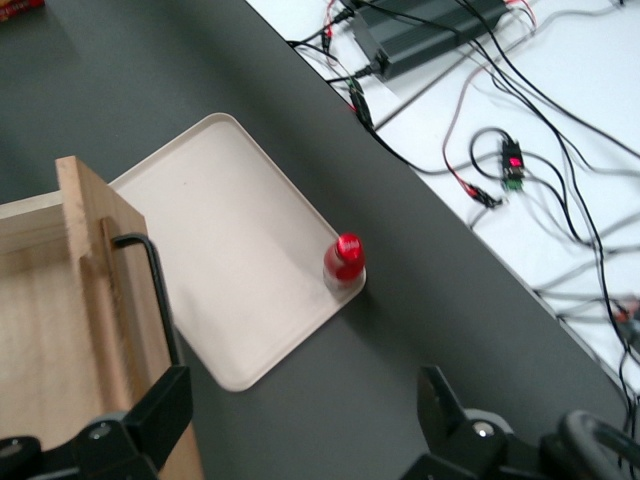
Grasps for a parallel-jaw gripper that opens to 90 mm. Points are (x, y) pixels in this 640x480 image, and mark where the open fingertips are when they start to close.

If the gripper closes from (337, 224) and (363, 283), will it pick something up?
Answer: Yes

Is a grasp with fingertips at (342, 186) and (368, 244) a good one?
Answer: No

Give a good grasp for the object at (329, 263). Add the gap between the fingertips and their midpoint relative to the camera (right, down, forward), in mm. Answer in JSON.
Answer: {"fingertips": [[323, 249], [368, 270]], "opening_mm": 58, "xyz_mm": [24, 23, 448]}

